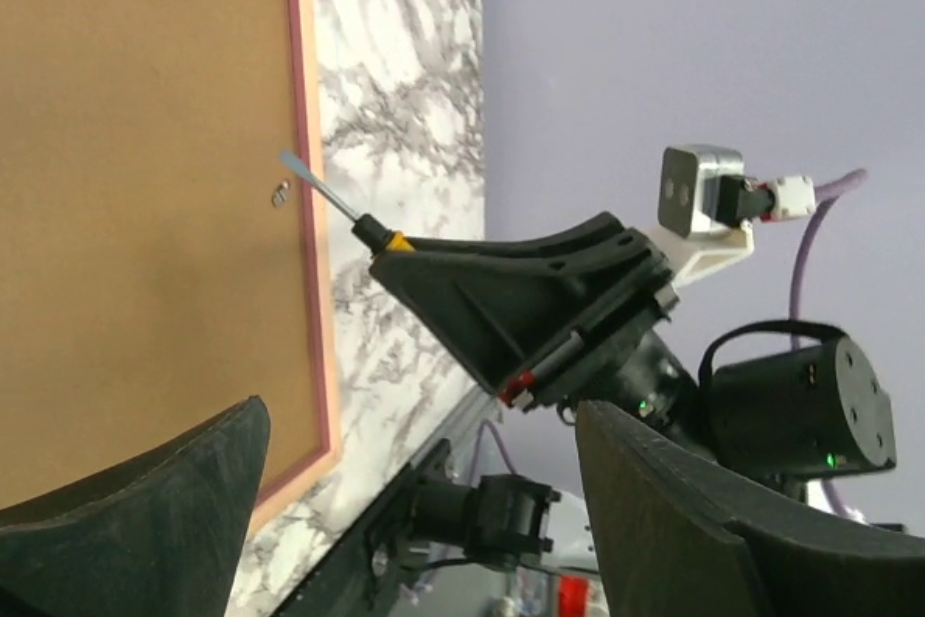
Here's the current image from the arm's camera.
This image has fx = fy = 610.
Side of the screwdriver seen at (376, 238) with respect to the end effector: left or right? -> Left.
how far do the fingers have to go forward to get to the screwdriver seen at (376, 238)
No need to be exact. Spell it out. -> One hundred twenty-nine millimetres.
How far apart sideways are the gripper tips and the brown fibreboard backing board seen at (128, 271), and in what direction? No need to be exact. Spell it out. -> One hundred forty-two millimetres to the left.
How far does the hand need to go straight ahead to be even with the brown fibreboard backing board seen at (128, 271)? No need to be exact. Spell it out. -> One hundred twenty millimetres.
